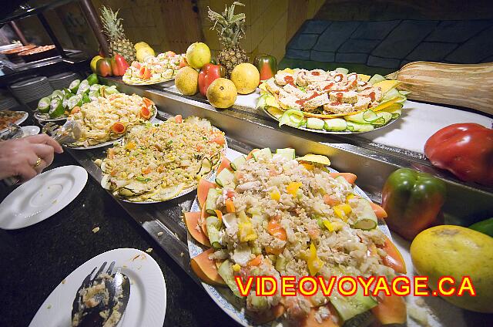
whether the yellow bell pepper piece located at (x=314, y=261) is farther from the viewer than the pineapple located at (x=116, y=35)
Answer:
Nope.
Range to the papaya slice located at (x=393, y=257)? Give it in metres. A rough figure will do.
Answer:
0.32 metres.
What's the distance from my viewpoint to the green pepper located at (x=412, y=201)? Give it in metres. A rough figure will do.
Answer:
0.34 metres.
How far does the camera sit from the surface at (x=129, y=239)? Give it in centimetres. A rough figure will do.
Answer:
45 centimetres.
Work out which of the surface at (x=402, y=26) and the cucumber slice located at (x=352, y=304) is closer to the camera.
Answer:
The cucumber slice located at (x=352, y=304).
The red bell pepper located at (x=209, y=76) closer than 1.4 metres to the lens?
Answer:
Yep.
